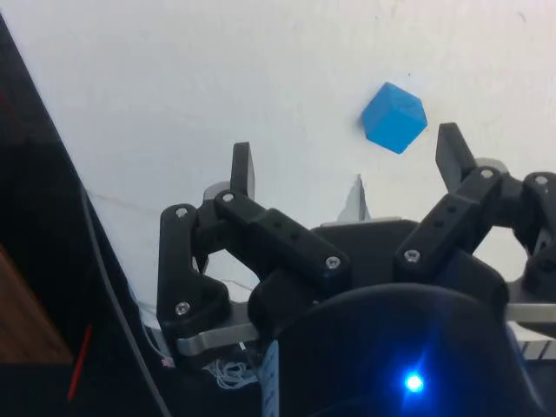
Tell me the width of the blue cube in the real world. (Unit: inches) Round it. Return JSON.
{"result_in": 3}
